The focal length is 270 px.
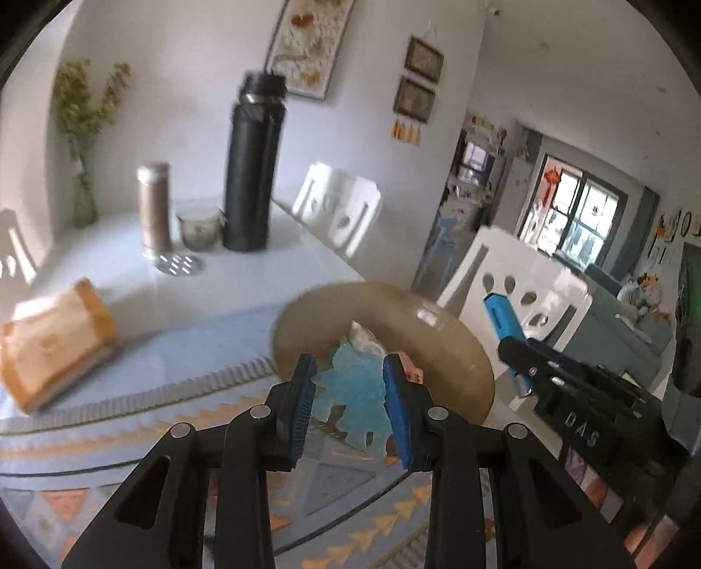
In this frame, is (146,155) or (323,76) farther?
(323,76)

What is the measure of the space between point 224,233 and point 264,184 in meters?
0.15

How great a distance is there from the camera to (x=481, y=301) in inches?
26.04

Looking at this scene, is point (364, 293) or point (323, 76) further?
point (323, 76)

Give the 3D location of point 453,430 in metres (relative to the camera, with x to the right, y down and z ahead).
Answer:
(0.030, 0.040, 0.066)

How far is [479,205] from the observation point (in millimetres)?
4226

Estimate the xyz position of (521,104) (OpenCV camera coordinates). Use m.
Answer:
(2.767, -3.003, 2.824)

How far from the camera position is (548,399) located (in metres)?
0.09

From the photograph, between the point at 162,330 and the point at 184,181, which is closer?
the point at 162,330

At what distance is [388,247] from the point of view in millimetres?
1549

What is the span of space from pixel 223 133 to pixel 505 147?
4914mm

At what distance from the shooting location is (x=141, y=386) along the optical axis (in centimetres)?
23.5

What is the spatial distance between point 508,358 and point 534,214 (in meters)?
5.96

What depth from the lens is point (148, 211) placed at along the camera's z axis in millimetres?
404

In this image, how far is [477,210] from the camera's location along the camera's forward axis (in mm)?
4234

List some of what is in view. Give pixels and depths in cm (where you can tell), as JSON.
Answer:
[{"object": "table", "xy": [272, 280], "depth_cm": 48.5}, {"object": "pale blue toy", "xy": [352, 394]}, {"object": "brown basket", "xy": [455, 350], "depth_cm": 34.9}]

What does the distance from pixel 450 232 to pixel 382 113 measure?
1196 mm

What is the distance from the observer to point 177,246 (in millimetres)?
506
